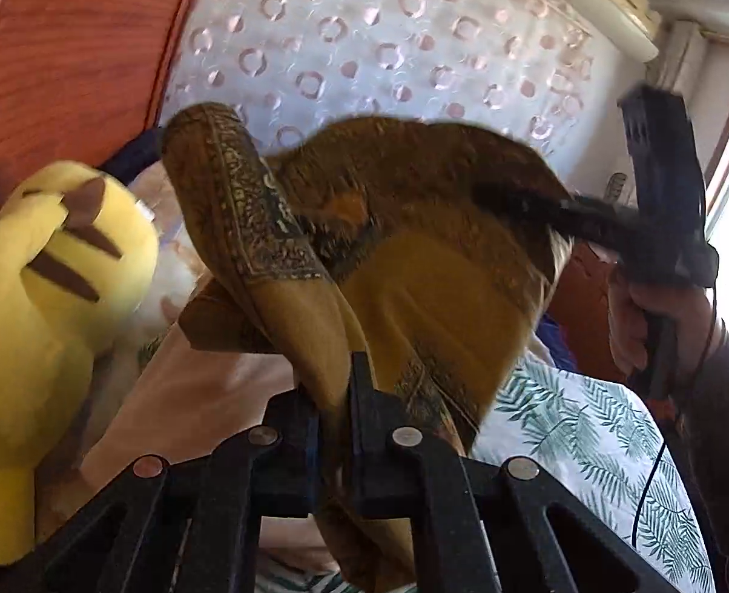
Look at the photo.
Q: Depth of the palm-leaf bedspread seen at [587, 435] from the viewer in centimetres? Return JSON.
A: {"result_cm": 33.4}
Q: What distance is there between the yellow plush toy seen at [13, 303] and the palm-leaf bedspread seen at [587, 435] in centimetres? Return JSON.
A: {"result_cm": 54.1}
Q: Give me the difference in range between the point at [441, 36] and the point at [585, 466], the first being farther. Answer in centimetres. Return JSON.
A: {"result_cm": 115.4}
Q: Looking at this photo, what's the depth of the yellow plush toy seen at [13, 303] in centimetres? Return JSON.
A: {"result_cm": 18.6}
